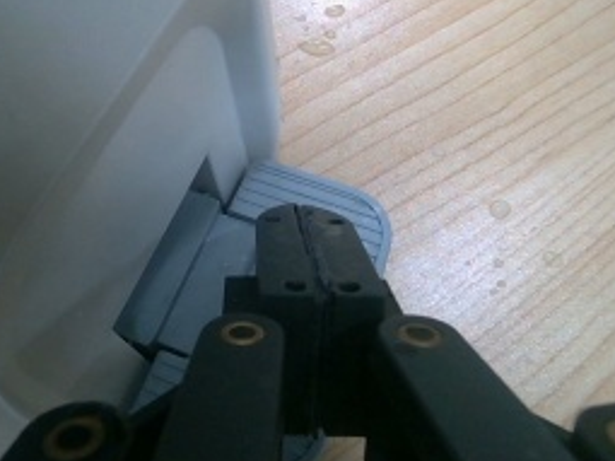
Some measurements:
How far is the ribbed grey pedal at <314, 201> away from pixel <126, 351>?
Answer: They're about 4.8 centimeters apart.
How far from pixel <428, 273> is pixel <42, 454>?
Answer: It comes to 9.5 centimeters.
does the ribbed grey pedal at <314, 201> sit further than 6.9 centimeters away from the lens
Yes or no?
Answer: Yes
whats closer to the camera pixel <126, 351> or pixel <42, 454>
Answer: Pixel <42, 454> is closest.
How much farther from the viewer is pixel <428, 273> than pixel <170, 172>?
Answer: Close to 3.4 centimeters.
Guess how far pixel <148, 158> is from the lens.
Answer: Looks like 8.3 centimeters.
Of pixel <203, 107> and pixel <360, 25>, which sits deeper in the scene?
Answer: Pixel <360, 25> is more distant.
